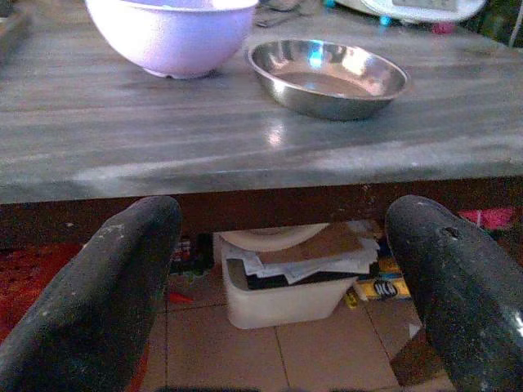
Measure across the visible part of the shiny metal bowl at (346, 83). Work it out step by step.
Physical span ~ 12.6 cm
Opposite edges: (253, 68), (400, 92)
Apparent span = sqrt((400 - 253)**2 + (92 - 68)**2) = 149 px
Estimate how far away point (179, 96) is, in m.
0.271
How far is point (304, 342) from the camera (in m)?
0.863
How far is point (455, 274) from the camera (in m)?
0.067
